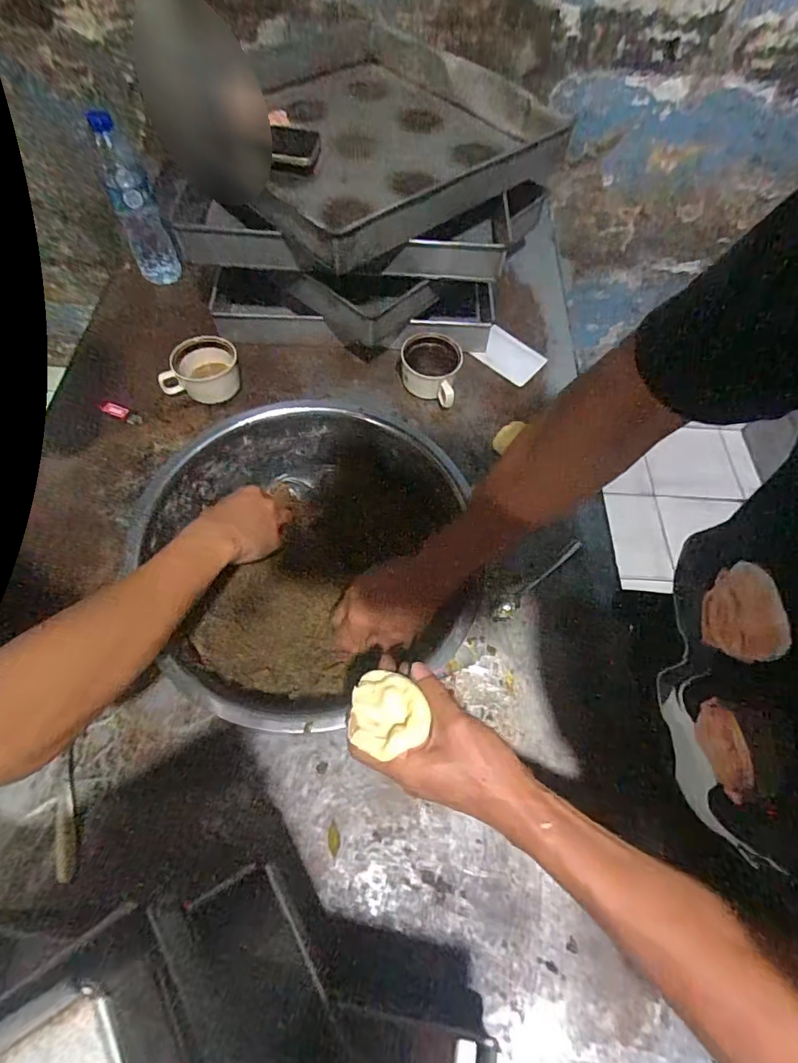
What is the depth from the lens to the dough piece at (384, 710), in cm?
38.3
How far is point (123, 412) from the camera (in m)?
0.699
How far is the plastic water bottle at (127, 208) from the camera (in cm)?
78.7
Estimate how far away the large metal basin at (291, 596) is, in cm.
54.3
